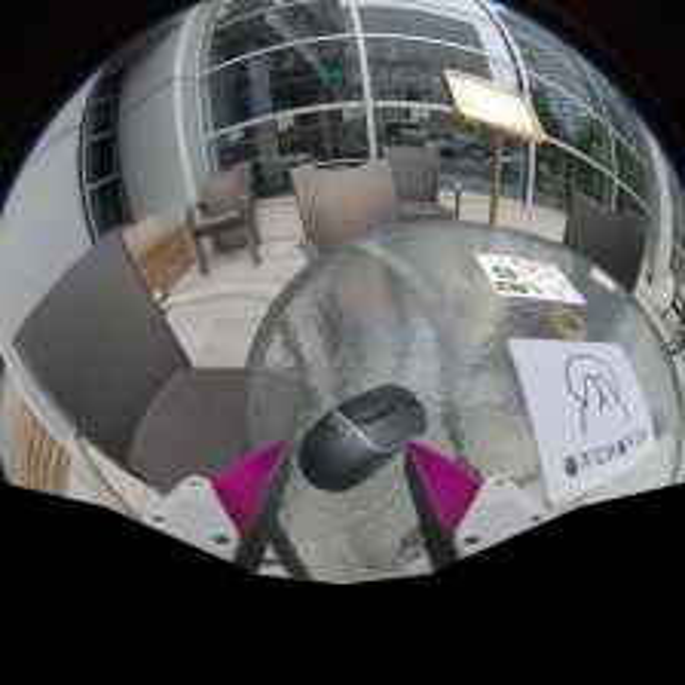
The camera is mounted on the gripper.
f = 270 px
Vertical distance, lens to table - 0.217 m
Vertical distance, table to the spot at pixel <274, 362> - 0.000 m
